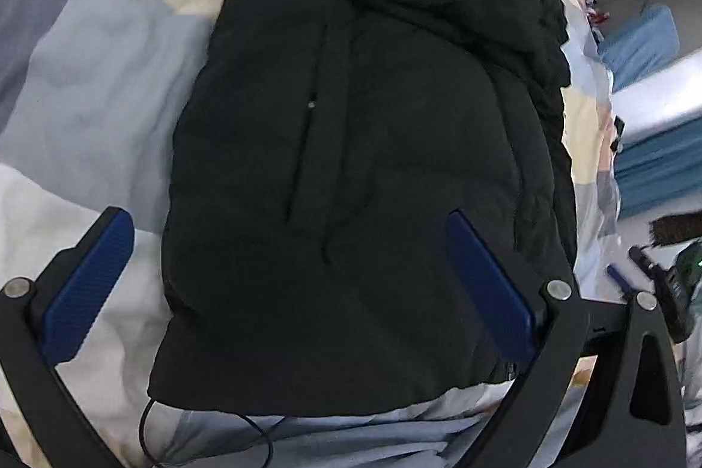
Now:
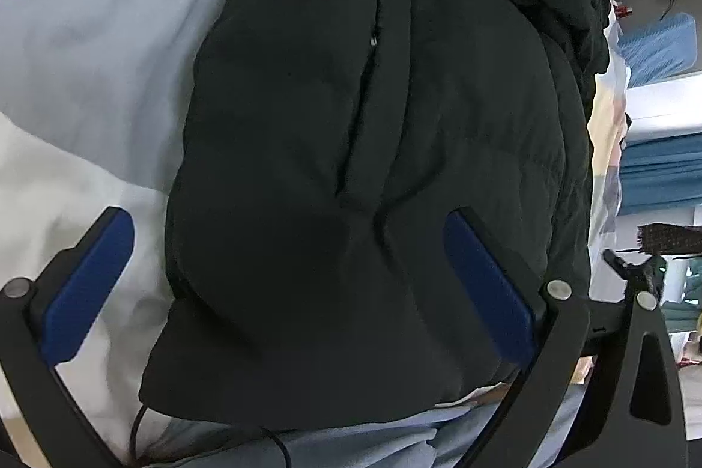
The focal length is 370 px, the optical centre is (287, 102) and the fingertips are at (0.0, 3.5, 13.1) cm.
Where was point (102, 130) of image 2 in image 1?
[109, 191]
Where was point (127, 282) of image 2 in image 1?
[136, 305]
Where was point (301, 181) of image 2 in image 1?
[255, 217]
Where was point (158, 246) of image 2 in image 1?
[158, 276]
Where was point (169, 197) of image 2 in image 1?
[162, 238]
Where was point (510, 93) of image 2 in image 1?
[444, 125]
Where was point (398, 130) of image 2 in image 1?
[336, 169]
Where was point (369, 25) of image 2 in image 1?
[306, 91]
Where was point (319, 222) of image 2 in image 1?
[273, 247]
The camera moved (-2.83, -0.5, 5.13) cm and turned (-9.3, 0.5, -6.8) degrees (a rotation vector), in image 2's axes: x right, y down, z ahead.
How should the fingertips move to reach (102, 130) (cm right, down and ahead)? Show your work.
Same point in image 1: (109, 191)
Lens distortion: too large to triangulate
Depth ≈ 14.6 cm
Right of the camera ≈ -8.1 cm
Down from the camera ≈ 1.2 cm
Offset = (right, down, depth) − fingertips = (-8.1, 1.2, 14.6) − (0.0, 3.5, 13.1) = (-8.1, -2.3, 1.5) cm
Would closing now pinch that exact spot? no
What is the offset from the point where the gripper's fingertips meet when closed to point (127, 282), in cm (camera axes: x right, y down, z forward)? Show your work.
Same point in image 1: (136, 305)
Lens distortion: too large to triangulate
Depth ≈ 13.9 cm
Right of the camera ≈ -7.2 cm
Down from the camera ≈ 8.0 cm
Offset = (right, down, depth) − fingertips = (-7.2, 8.0, 13.9) − (0.0, 3.5, 13.1) = (-7.2, 4.5, 0.8) cm
Would closing now pinch that exact spot? no
